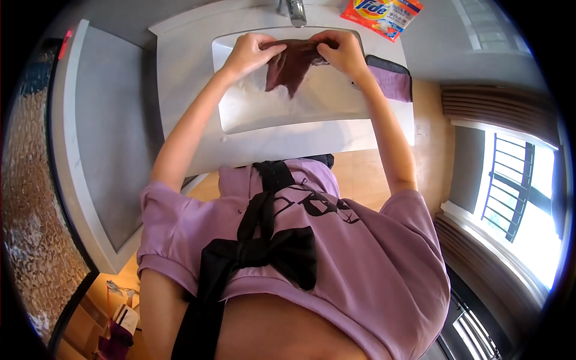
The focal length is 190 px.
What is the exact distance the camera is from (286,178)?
0.39m

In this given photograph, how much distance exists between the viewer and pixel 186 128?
244 mm

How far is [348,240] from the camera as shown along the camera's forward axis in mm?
220

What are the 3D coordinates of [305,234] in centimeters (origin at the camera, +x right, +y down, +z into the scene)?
(2.5, 4.8, 20.4)

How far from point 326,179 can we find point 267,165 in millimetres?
151

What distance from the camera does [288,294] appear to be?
6.18 inches

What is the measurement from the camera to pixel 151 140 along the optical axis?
0.42 m

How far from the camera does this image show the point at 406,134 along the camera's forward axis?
0.49m

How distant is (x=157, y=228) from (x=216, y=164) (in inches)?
12.68

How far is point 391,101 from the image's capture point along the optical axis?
0.44 meters

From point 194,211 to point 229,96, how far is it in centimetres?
38.7

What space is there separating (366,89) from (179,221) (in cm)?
33.9

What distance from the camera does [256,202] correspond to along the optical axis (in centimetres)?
26.9

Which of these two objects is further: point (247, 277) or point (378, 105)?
point (378, 105)

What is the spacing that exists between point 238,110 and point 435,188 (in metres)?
2.08

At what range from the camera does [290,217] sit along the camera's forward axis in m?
0.24

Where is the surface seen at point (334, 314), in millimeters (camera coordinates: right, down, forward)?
(48, 114, 140)

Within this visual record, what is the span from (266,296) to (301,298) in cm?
3.5

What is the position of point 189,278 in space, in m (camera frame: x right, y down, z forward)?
(-0.100, 0.094, 0.164)
